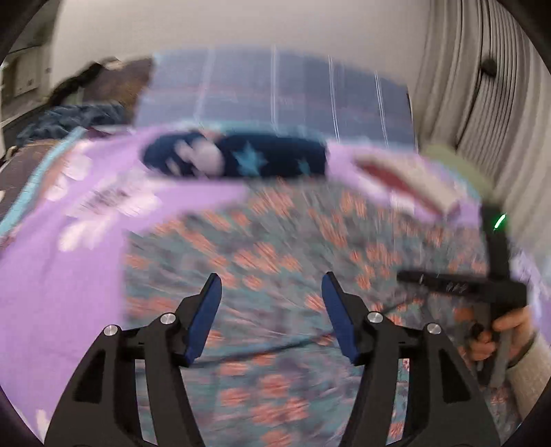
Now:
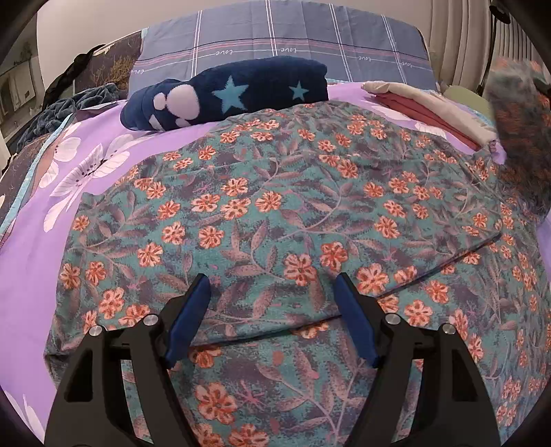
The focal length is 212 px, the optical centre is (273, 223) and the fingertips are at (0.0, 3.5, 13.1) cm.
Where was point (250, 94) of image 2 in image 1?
[263, 161]
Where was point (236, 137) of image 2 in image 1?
[262, 208]
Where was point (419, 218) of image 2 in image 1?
[385, 276]
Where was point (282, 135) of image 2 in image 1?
[295, 212]
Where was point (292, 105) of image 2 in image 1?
[296, 175]
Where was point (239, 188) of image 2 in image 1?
[269, 251]
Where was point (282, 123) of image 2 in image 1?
[295, 201]
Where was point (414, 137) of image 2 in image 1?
[388, 214]
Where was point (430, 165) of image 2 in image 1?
[397, 237]
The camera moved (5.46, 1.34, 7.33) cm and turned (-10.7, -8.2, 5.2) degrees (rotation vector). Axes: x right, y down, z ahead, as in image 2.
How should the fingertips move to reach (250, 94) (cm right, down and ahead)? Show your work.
Same point in image 1: (263, 161)
Lens distortion: too large to triangulate
Depth by eye: about 24.8 cm
Right of the camera: about -3.2 cm
Down from the camera: about -17.5 cm
From the fingertips = (right, down, depth) - fingertips = (-3.2, -17.5, 24.8) - (0.0, 3.5, 13.1) = (-3.2, -21.0, 11.7) cm
If I closed now, would that point be between the fingertips? no
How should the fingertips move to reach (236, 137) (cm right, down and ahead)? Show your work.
Same point in image 1: (262, 208)
Lens distortion: too large to triangulate
Depth by eye: about 18.7 cm
Right of the camera: about -3.5 cm
Down from the camera: about -8.2 cm
From the fingertips = (right, down, depth) - fingertips = (-3.5, -8.2, 18.7) - (0.0, 3.5, 13.1) = (-3.5, -11.7, 5.6) cm
If I closed now, would that point be between the fingertips? no
